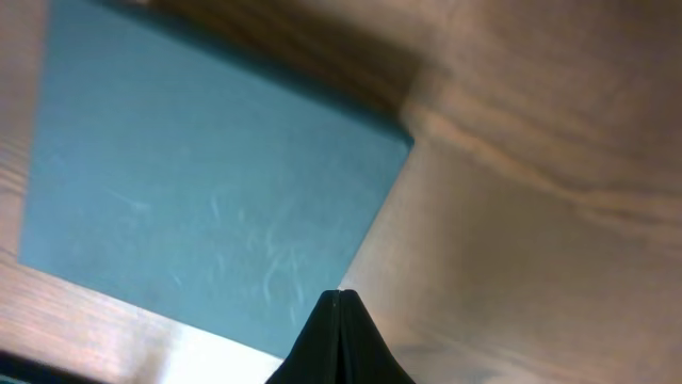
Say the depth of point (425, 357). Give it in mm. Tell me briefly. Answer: 354mm from the camera.
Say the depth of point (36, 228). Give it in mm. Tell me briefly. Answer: 218mm from the camera.
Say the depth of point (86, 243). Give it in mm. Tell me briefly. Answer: 221mm from the camera.
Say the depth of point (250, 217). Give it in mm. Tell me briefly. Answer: 212mm from the camera.
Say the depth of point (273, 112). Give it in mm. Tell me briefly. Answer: 189mm from the camera.
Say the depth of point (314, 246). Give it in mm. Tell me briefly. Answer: 218mm from the camera.
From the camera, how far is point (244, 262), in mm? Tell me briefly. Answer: Maybe 224mm.
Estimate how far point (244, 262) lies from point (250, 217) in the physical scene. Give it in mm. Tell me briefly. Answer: Approximately 34mm.
